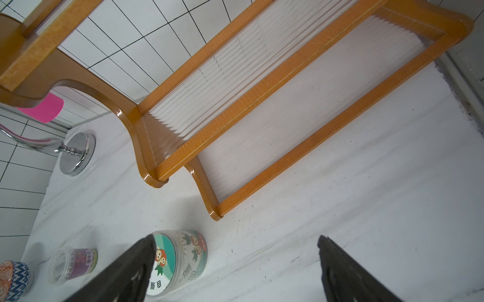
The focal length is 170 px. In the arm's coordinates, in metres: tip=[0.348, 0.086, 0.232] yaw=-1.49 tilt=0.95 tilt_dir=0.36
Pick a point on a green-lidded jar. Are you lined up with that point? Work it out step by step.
Green-lidded jar: at (180, 258)
Going straight down, the gripper lands at: (283, 240)
Error right in the picture ≈ -0.142 m
Error up in the picture ≈ -0.024 m
Picture right, in the arm's axes = (cos(yaw), sin(yaw)) = (cos(-1.49), sin(-1.49)) = (0.081, -0.997)
Picture up, in the arm's axes = (-sin(yaw), cos(yaw)) = (0.997, 0.081)
Move = error right × picture right + error up × picture up = -0.142 × (0.081, -0.997) + (-0.024) × (0.997, 0.081) = (-0.035, 0.140) m
Target = tip + move = (0.348, 0.086) + (-0.035, 0.140) = (0.313, 0.226) m
Length of the move = √((-0.035)² + 0.140²) = 0.144 m
Lined up (within 0.02 m)? 0.144 ≥ 0.02, so no
